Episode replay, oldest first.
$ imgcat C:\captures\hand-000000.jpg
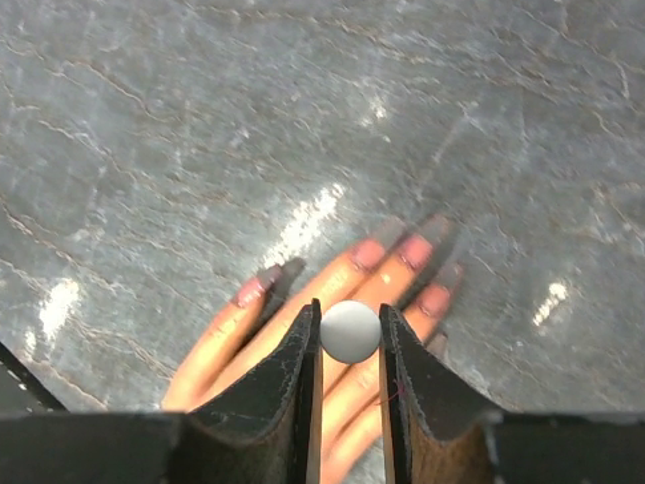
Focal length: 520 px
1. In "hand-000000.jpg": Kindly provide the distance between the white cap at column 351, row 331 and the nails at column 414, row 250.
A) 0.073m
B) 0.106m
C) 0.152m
A
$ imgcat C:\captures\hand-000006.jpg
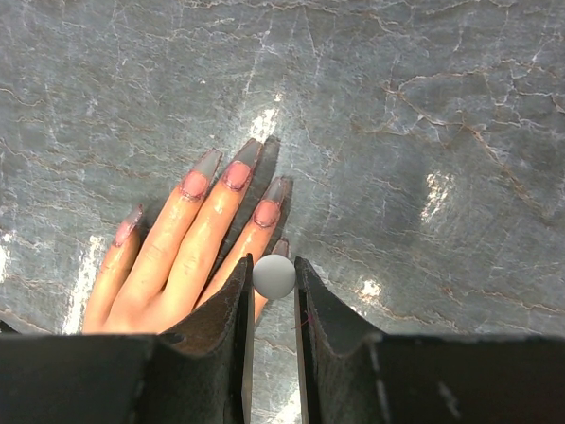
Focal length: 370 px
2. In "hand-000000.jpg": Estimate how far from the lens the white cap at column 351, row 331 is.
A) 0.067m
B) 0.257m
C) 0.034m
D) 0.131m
D
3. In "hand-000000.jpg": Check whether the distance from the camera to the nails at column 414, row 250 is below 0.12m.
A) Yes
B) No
B
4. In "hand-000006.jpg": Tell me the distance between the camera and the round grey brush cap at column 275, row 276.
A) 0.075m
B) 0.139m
B
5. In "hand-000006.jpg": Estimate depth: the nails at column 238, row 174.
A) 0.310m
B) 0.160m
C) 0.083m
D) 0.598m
B
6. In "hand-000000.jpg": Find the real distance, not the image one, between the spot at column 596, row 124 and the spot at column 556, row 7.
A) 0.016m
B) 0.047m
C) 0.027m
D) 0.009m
B
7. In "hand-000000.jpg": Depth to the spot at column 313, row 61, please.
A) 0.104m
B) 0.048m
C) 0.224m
C
